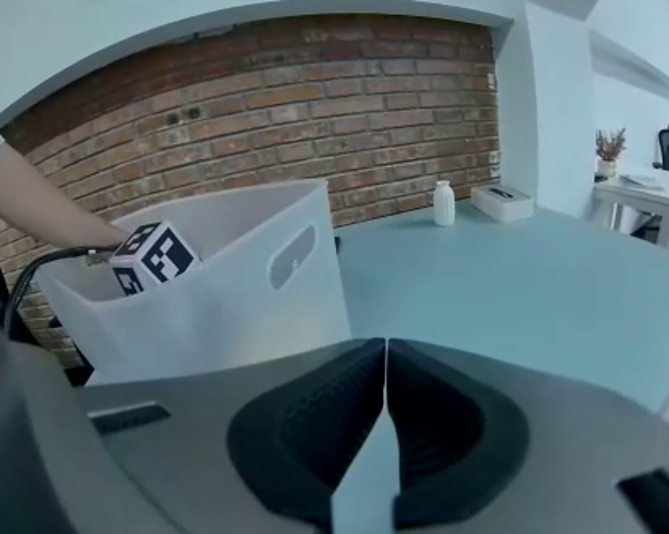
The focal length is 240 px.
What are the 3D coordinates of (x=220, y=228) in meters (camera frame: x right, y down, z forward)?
(-0.176, -0.054, 0.369)

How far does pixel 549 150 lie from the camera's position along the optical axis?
1.822ft

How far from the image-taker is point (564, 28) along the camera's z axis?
343 millimetres

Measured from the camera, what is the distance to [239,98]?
0.591 meters

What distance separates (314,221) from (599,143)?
1.396 m

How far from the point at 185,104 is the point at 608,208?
218.4cm

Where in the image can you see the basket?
(218, 288)

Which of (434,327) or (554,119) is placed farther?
(554,119)

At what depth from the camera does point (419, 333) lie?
341 mm

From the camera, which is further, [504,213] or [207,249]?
[504,213]

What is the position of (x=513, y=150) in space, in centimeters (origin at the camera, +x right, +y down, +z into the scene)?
(63.8, -40.5, 65.7)

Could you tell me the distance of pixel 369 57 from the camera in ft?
1.834

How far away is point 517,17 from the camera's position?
377 millimetres

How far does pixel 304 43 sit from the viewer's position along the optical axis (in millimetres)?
530

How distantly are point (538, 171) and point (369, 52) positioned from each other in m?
0.683

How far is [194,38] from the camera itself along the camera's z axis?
490mm

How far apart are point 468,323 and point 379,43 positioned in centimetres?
79.1

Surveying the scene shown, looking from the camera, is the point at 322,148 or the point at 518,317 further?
the point at 322,148
